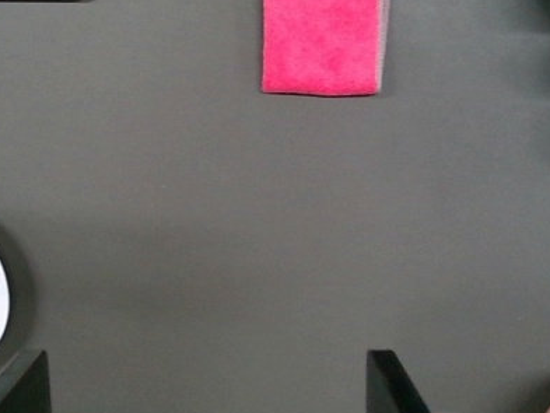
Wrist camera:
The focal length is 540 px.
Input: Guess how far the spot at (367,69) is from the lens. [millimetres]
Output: ~542 mm.
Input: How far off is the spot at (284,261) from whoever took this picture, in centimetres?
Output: ~60.9 cm.
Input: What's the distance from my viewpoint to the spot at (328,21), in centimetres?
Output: ~53.4 cm.
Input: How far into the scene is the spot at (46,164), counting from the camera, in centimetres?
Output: ~60.9 cm.
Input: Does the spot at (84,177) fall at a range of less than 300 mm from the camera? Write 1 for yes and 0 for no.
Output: 0
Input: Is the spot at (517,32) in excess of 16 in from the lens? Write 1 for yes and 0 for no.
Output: 1
